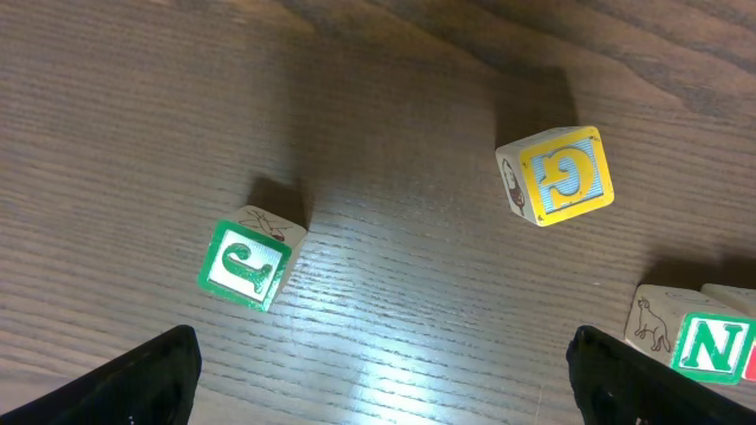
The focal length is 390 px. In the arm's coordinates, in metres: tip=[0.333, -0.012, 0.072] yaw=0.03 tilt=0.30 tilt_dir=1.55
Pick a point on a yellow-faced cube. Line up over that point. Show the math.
Yellow-faced cube: pixel (552, 163)
Spot straight below the gripper: (376, 259)
Offset right in the image ~ 0.063 m
Offset up in the image ~ 0.044 m
Image right, in the arm's axes = (cos(yaw), sin(yaw)) = (cos(0.03), sin(0.03)) = (1.000, 0.030)
Image up, in the arm's axes = (-sin(yaw), cos(yaw)) = (-0.030, 1.000)
Move = offset right * image right + offset up * image up = 0.063 * (1.000, 0.030) + 0.044 * (-0.030, 1.000) = (0.062, 0.046) m
New position = tip + move = (0.333, -0.012) + (0.062, 0.046) = (0.395, 0.034) m
Distance to move = sqrt(0.062**2 + 0.046**2) = 0.077 m
Lined up already (within 0.02 m)? 0.077 >= 0.02, so no
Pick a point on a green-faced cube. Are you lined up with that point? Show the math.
Green-faced cube: pixel (255, 246)
Spot straight below the gripper: (376, 259)
Offset right in the image ~ -0.045 m
Offset up in the image ~ 0.013 m
Image right, in the arm's axes = (cos(yaw), sin(yaw)) = (cos(0.03), sin(0.03)) = (1.000, 0.030)
Image up, in the arm's axes = (-sin(yaw), cos(yaw)) = (-0.030, 1.000)
Move = offset right * image right + offset up * image up = -0.045 * (1.000, 0.030) + 0.013 * (-0.030, 1.000) = (-0.045, 0.012) m
New position = tip + move = (0.333, -0.012) + (-0.045, 0.012) = (0.288, 0.000) m
Distance to move = sqrt((-0.045)**2 + 0.012**2) = 0.047 m
Lined up (within 0.02 m)? 0.047 >= 0.02, so no
